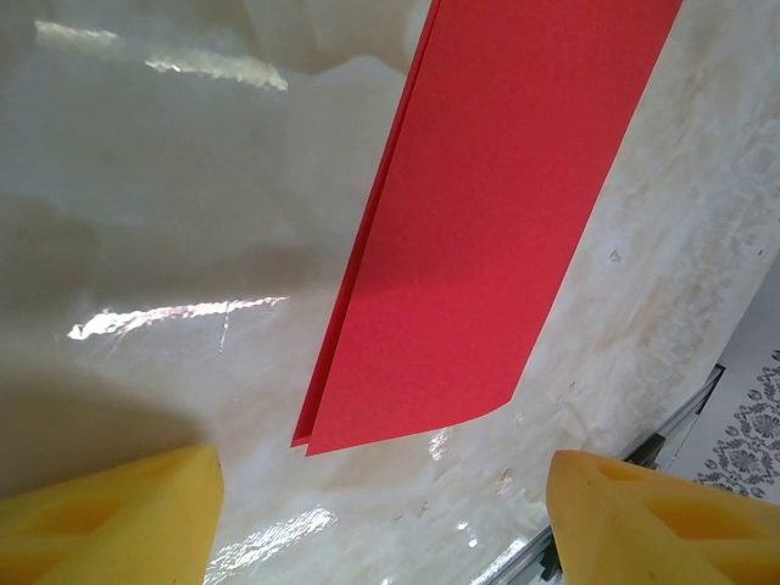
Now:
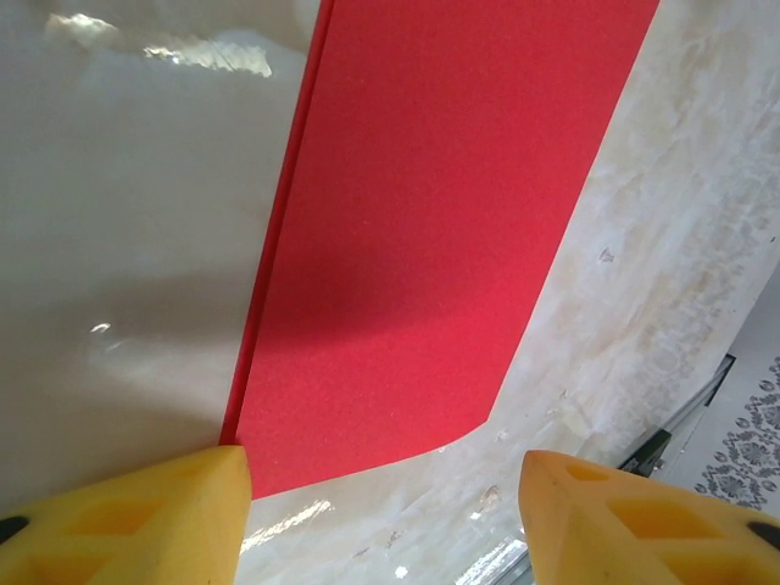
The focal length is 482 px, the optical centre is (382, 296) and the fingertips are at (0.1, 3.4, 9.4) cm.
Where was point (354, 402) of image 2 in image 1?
[412, 369]
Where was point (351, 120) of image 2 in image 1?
[432, 126]
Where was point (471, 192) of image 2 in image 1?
[513, 192]
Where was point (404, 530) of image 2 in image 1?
[432, 502]
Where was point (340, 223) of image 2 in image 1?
[417, 211]
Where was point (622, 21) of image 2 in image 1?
[638, 50]
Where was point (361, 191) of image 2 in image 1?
[434, 186]
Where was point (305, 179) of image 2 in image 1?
[396, 173]
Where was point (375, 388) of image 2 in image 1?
[430, 357]
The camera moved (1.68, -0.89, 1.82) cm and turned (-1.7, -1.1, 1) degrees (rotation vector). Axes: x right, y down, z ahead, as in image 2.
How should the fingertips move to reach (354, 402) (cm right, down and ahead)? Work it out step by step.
Match in image 1: (412, 369)
Lens distortion: small
Corrected for the turn = (412, 369) rotated by (1.7, 1.1, -1) degrees = (422, 354)
Parallax in x = 422 - 354 = 68 px
Pixels from centre = 422 - 382 = 40 px
Depth = (focal length * move right - pixels from centre * move ahead) / parallax = (482 * 1.68 - 40 * 1.82) / 68 = (809.76 - 72.8) / 68 = 736.96 / 68 = 10.8 cm
Right of the camera = (x - centre x) * depth / focal length = (354 - 382) * 10.8 / 482 = -0.6 cm
Down from the camera = (y - centre y) * depth / focal length = (402 - 296) * 10.8 / 482 = 2.4 cm
Offset = (right, down, depth) - fingertips = (-0.6, 2.4, 10.8) - (0.1, 3.4, 9.4) = (-0.7, -1.0, 1.4) cm
Is that point where the fingertips would close? no
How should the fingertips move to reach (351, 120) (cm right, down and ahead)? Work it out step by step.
Match in image 1: (432, 126)
Lens distortion: small
Corrected for the turn = (432, 126) rotated by (1.7, 1.1, -1) degrees = (439, 108)
Parallax in x = 439 - 351 = 88 px
Pixels from centre = 439 - 382 = 57 px
Depth = (focal length * move right - pixels from centre * move ahead) / parallax = (482 * 1.68 - 57 * 1.82) / 88 = (809.76 - 103.74) / 88 = 706.02 / 88 = 8.0 cm
Right of the camera = (x - centre x) * depth / focal length = (351 - 382) * 8.0 / 482 = -0.5 cm
Down from the camera = (y - centre y) * depth / focal length = (120 - 296) * 8.0 / 482 = -2.9 cm
Offset = (right, down, depth) - fingertips = (-0.5, -2.9, 8.0) - (0.1, 3.4, 9.4) = (-0.6, -6.3, -1.4) cm
Is that point where the fingertips would close? no
